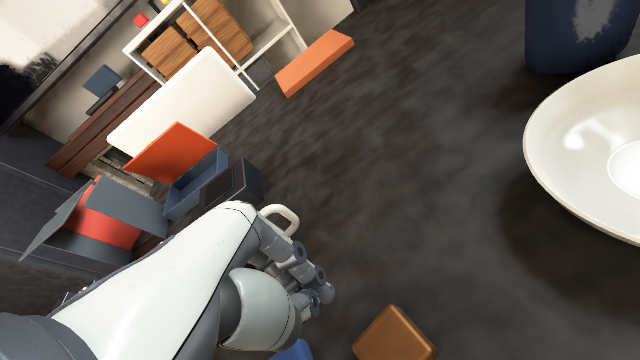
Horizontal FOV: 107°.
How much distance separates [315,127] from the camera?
497 millimetres

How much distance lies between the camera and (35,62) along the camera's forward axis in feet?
5.53

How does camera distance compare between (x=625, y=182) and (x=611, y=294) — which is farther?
(x=625, y=182)

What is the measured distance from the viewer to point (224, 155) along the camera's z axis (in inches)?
25.20

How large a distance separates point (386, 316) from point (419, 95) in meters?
0.33

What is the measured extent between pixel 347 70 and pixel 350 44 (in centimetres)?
10.4

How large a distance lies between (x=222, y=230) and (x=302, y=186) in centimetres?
31.2

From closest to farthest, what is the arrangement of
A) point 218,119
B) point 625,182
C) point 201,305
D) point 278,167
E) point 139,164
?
point 201,305
point 625,182
point 278,167
point 139,164
point 218,119

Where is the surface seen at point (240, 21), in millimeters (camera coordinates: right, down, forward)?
(-703, -1402, 2127)

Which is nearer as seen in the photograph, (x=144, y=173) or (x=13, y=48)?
(x=144, y=173)

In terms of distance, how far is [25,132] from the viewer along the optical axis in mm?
2074

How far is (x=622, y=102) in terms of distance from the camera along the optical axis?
0.705ft

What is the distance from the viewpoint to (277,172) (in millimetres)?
479

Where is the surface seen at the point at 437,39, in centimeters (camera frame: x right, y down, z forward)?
(21.7, -25.9, 44.3)

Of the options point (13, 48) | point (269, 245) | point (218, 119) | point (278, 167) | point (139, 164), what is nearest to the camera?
point (269, 245)

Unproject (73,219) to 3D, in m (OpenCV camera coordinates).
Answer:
(-0.562, 0.090, 0.549)

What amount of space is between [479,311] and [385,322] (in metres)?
0.08

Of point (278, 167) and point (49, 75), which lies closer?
point (278, 167)

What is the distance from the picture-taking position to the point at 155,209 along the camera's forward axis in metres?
0.60

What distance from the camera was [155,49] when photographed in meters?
1.71

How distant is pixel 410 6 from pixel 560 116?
494 mm

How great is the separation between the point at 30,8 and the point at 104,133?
33.48 inches

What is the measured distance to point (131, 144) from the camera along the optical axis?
75.8cm
